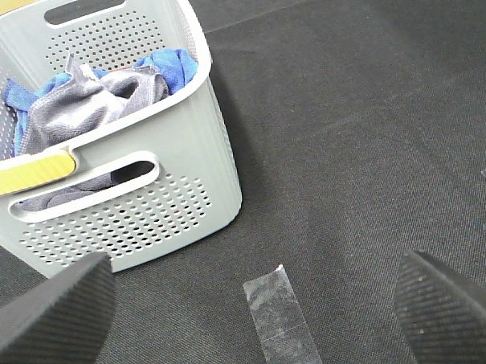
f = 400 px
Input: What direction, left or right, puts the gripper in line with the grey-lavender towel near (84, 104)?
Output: Left.
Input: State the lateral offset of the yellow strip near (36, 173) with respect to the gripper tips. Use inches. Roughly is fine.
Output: 6 in to the left.
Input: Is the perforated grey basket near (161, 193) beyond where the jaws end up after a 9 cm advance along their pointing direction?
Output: Yes.
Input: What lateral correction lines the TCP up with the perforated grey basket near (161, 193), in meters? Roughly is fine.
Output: 0.08 m to the left.
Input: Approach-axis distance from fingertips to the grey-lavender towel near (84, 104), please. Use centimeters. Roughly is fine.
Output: 33 cm.
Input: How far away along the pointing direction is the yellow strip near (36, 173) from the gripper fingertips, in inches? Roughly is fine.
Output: 7 in.
